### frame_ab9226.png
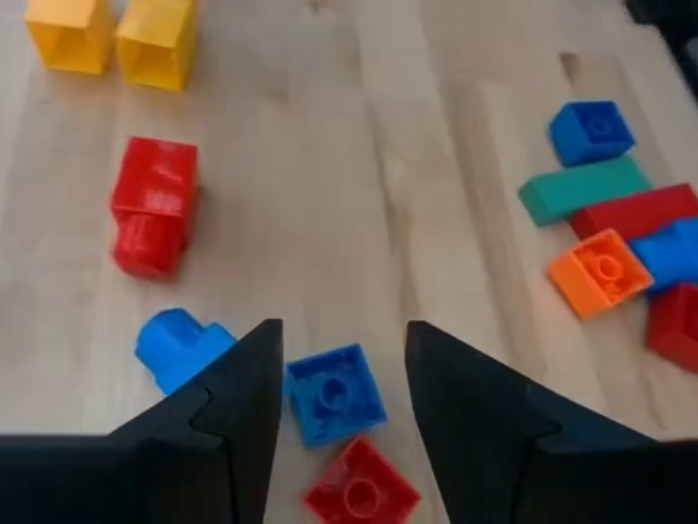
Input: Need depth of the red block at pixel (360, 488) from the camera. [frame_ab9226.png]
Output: 17.3 cm
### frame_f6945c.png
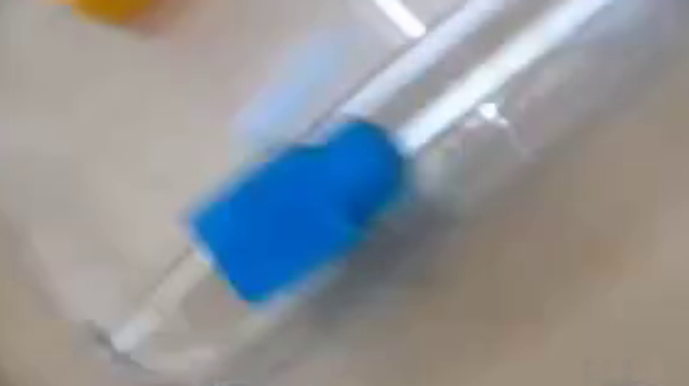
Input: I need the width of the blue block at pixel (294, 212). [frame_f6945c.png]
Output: 3.4 cm
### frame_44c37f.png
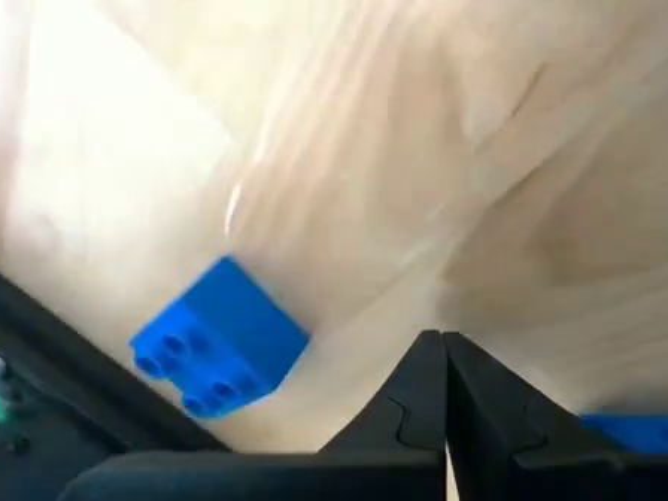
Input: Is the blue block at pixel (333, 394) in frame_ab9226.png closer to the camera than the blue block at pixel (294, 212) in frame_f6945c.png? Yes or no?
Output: Yes
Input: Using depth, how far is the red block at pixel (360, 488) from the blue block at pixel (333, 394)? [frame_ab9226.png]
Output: 3.5 cm
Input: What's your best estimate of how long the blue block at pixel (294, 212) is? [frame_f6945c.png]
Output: 6.2 cm
